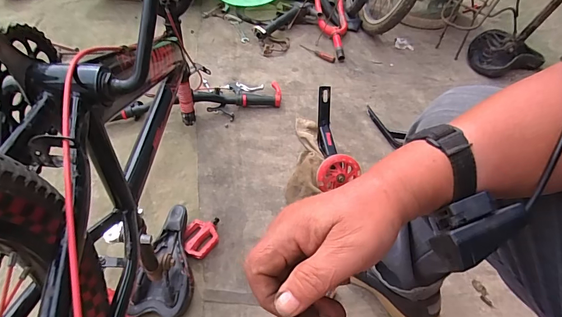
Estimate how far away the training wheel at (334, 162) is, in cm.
91.6
